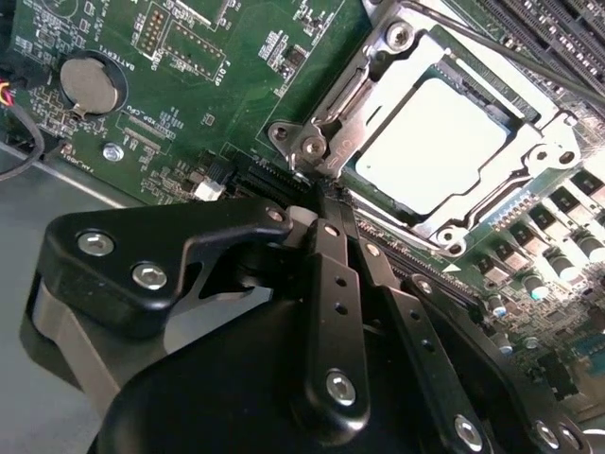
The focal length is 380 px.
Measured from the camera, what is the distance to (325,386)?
0.202 ft

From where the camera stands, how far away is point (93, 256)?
68 millimetres

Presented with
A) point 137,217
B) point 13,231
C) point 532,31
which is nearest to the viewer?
point 137,217

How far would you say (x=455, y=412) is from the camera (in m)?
0.067

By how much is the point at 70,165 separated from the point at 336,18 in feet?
0.400

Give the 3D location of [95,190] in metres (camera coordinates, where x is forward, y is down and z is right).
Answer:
(0.157, -0.015, -0.087)

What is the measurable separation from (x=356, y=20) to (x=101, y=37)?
0.285ft

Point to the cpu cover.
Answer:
[540,150]

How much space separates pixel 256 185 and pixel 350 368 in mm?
99

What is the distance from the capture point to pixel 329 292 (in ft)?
0.282

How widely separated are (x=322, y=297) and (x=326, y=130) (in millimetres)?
74

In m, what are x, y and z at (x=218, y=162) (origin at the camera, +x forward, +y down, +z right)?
(0.136, -0.023, -0.030)

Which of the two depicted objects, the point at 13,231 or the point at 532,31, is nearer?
the point at 532,31

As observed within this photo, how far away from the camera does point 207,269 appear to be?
9.5 cm

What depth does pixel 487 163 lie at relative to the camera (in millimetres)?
138

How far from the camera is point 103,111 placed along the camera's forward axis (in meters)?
0.137

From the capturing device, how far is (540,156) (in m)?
0.137

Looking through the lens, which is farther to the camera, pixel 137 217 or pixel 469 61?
pixel 469 61
